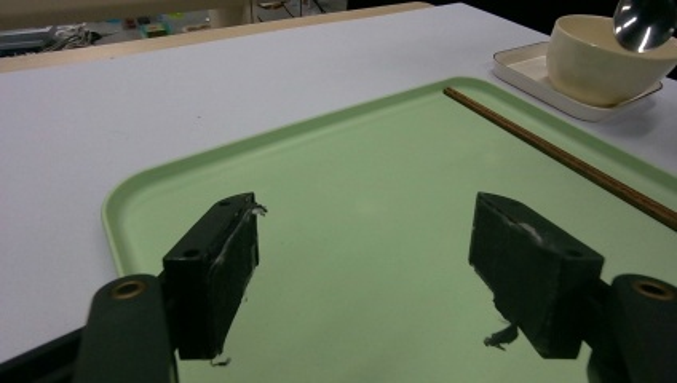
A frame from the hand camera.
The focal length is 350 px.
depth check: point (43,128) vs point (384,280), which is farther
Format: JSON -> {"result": "point (43,128)"}
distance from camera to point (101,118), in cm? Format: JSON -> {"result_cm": 29.7}
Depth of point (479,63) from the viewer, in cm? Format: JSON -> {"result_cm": 44.8}
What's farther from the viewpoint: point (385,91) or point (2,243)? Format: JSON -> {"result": "point (385,91)"}
